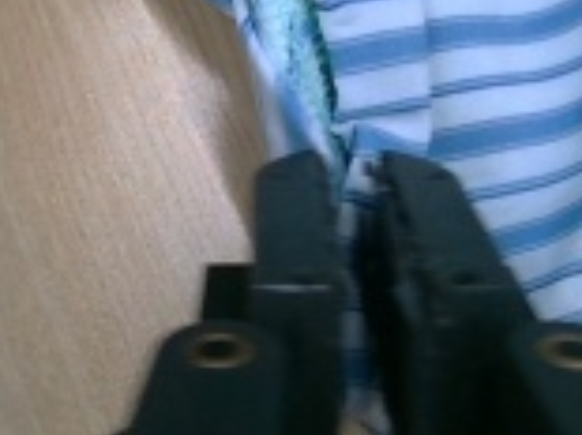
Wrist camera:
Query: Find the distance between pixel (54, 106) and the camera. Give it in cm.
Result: Close to 13.0 cm.
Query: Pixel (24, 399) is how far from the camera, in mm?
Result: Somewhere near 117 mm.
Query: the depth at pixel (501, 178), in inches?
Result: 4.3 in or so.
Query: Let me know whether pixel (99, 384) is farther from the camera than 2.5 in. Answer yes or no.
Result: yes
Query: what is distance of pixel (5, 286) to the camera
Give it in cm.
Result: I'd say 12.1 cm.
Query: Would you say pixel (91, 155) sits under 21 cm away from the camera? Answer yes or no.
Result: yes
